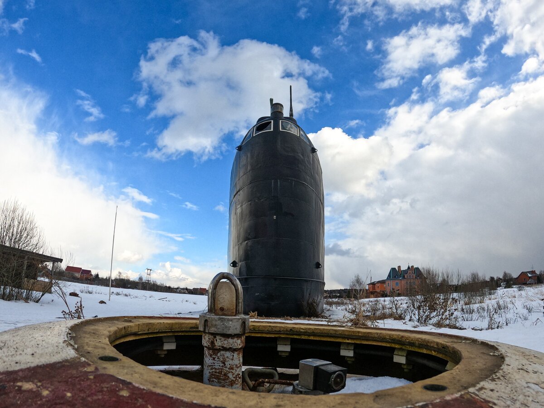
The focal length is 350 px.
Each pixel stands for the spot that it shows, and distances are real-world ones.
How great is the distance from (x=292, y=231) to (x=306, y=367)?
6.02 meters

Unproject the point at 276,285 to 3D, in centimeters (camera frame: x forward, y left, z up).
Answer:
(879, -12, -203)

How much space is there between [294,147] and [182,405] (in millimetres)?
9216

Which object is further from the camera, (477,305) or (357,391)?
(477,305)

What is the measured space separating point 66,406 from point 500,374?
196 cm

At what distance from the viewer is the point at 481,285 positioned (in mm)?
28953

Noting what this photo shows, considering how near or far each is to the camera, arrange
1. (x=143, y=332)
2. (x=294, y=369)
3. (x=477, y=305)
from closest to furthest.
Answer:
(x=143, y=332) < (x=294, y=369) < (x=477, y=305)

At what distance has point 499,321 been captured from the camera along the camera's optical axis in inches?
472

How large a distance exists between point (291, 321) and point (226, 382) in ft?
8.50

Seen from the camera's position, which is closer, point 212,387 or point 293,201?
point 212,387

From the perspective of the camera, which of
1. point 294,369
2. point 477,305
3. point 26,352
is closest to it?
point 26,352

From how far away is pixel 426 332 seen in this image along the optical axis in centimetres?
369

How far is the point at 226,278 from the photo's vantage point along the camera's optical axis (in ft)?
10.1

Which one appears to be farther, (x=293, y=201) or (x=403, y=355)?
(x=293, y=201)

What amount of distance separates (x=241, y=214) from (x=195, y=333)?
19.8 feet

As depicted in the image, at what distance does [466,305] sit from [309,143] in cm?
1332

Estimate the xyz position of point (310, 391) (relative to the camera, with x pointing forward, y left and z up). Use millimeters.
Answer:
(3082, -335, -1641)

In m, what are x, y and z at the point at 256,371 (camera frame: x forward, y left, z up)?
(4.11, 0.18, -1.95)

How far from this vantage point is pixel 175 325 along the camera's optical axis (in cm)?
381

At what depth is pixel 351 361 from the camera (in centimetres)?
402

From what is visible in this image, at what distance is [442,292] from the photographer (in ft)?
46.0

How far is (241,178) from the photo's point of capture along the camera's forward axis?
1049 centimetres

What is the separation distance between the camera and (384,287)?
73125mm
